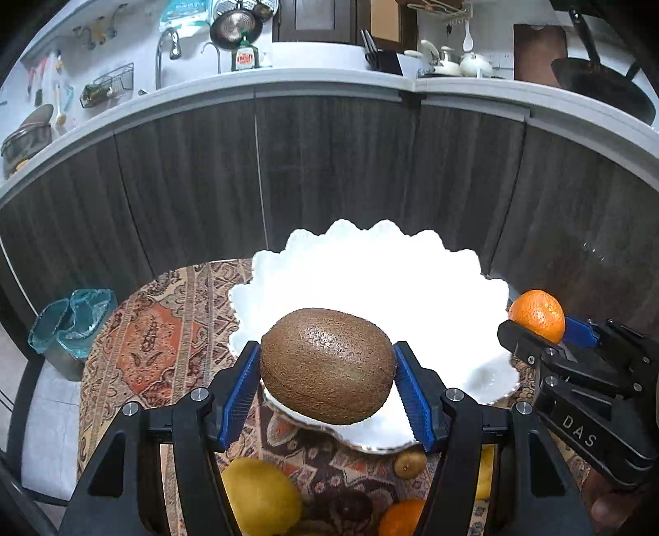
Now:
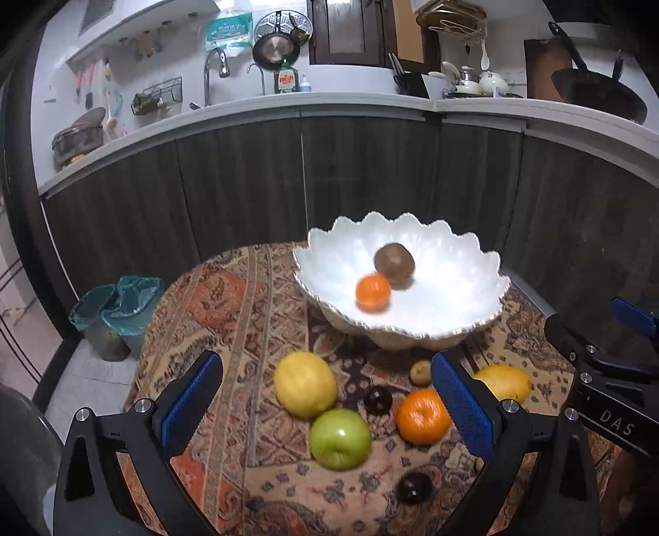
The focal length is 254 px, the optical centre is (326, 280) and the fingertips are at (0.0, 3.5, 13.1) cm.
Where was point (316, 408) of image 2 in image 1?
[276, 533]
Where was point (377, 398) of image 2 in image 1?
[352, 510]
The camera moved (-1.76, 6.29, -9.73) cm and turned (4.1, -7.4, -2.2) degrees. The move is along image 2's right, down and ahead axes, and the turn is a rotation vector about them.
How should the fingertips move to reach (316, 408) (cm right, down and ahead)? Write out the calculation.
In image 1: (276, 533)
Lens distortion: too large to triangulate
Depth: about 18.5 cm
Right of the camera: about -0.8 cm
Down from the camera: about 10.3 cm
From the fingertips = (right, down, depth) - fingertips = (-0.8, 10.3, 18.5) - (0.0, 3.5, 13.1) = (-0.8, 6.8, 5.4) cm
Between the fingers? no
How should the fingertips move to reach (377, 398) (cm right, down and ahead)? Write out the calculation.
In image 1: (352, 510)
Lens distortion: too large to triangulate
Depth: about 20.0 cm
Right of the camera: about 4.4 cm
Down from the camera: about 10.3 cm
From the fingertips = (right, down, depth) - fingertips = (4.4, 10.3, 20.0) - (0.0, 3.5, 13.1) = (4.4, 6.8, 6.9) cm
Between the fingers? no
